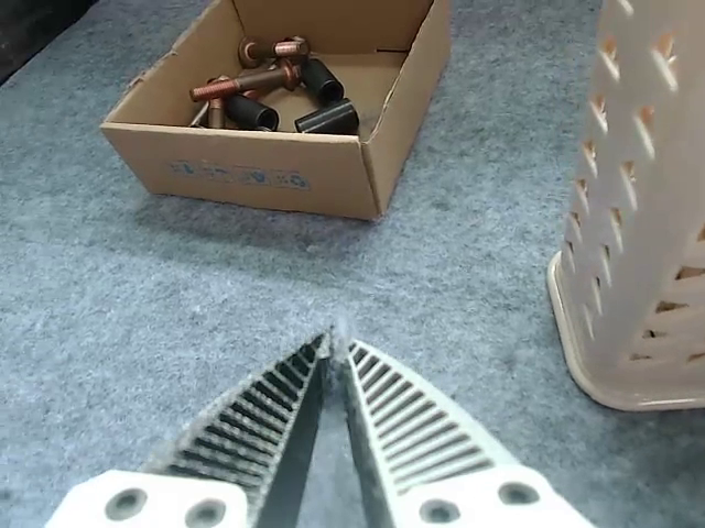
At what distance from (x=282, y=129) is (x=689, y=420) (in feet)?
0.831

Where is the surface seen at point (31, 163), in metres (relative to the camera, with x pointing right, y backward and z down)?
(-0.224, -0.349, -0.070)

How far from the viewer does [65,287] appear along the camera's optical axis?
0.268 metres

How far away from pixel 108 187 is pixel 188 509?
0.940ft

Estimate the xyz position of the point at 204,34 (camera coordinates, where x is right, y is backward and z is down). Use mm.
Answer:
(-95, -323, -148)

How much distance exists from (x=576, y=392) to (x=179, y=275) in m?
0.190

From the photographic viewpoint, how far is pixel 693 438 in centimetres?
16.4

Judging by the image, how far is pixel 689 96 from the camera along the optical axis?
0.089 meters

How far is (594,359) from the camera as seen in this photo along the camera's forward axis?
16.9cm

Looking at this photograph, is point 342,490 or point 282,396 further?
point 342,490

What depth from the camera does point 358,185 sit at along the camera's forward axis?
0.229 metres

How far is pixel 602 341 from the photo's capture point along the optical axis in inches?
6.25

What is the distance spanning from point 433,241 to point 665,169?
5.35 inches

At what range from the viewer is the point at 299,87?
334mm

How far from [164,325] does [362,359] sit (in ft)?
0.489

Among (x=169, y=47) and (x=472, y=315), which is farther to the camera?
(x=169, y=47)

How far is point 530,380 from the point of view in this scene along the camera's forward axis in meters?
0.186

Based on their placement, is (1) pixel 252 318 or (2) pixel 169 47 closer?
(1) pixel 252 318

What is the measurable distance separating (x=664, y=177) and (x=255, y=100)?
255mm

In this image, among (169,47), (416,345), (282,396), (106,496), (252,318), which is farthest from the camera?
(169,47)

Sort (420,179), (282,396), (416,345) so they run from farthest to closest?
(420,179) → (416,345) → (282,396)

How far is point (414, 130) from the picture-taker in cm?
27.5

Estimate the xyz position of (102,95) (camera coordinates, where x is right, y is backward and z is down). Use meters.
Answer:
(-0.192, -0.386, -0.130)
